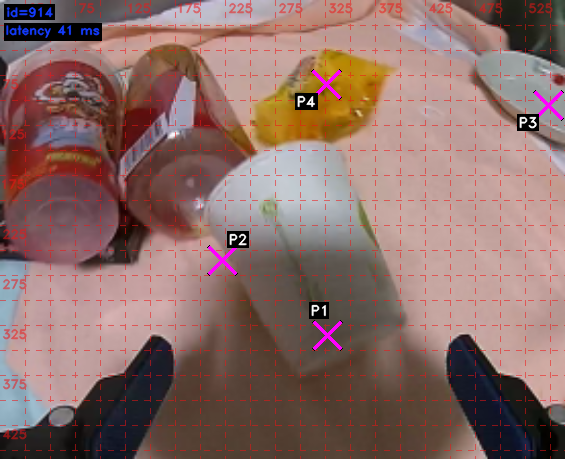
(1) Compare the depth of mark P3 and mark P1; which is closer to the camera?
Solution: Mark P1 is the nearer one.
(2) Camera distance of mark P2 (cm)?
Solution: Approximately 20.3 cm.
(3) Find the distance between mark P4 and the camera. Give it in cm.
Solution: Maybe 24.4 cm.
